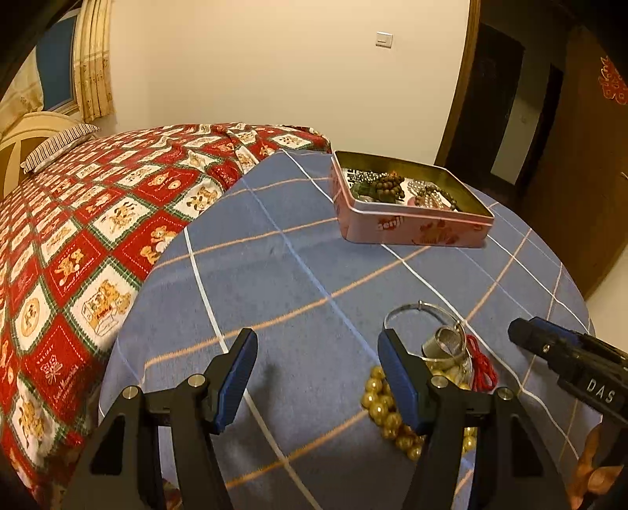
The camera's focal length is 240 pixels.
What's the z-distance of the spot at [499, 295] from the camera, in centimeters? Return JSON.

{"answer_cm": 21.2}

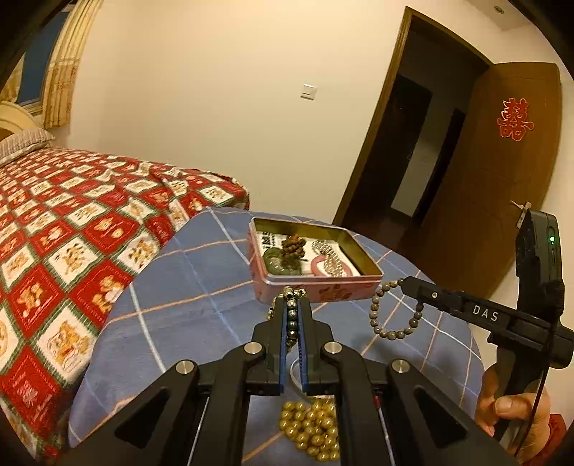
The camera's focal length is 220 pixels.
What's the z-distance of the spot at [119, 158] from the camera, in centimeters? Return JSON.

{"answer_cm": 60.8}

